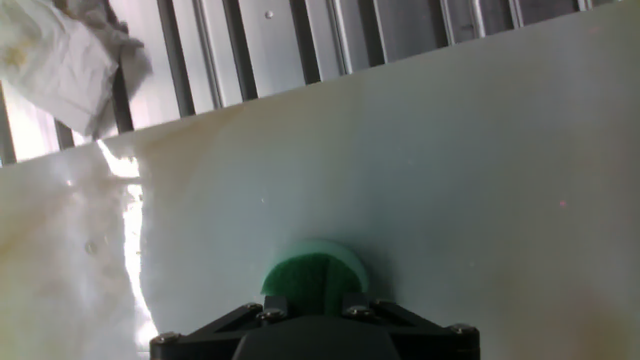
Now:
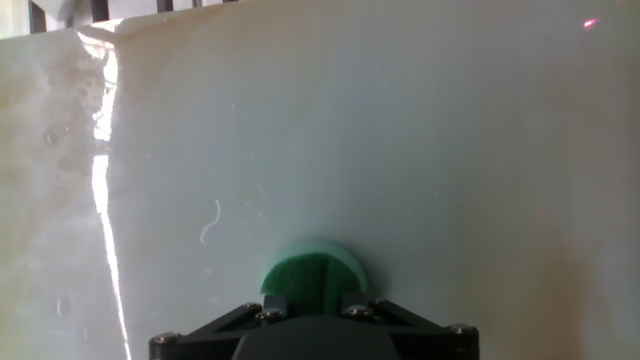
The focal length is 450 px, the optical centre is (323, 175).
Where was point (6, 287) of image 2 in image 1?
out of view
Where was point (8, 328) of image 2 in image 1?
out of view
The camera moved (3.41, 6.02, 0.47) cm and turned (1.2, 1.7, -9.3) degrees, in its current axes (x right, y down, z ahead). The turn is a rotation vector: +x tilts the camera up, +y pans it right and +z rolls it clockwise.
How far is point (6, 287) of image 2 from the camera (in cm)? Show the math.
Match in image 1: out of view, so can't triangulate
Depth ≈ 25.3 cm
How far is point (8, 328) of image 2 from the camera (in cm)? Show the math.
Match in image 1: out of view, so can't triangulate
Depth ≈ 25.3 cm
